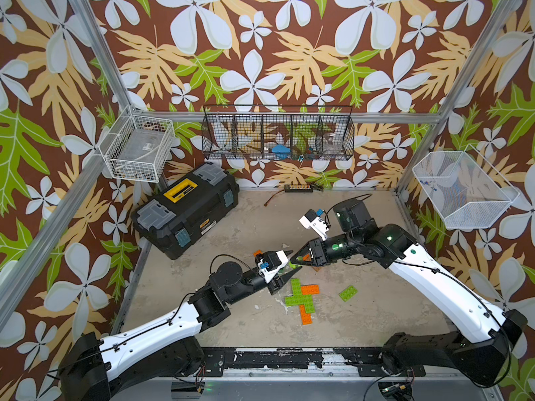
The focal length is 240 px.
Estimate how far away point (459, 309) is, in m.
0.419
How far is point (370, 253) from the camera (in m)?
0.503
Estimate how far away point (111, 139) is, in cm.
81.0
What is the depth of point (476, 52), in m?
0.778
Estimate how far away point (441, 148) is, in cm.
97.7
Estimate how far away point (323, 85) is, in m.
0.874
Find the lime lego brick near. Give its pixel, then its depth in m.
(348, 293), 0.901 m
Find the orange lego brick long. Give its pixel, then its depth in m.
(306, 318), 0.843 m
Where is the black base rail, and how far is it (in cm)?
(366, 362), 75.7 cm
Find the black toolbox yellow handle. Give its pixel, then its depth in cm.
(169, 222), 87.8 cm
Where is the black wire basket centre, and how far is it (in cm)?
(252, 131), 100.2 cm
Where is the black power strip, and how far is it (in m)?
(287, 188), 1.225 m
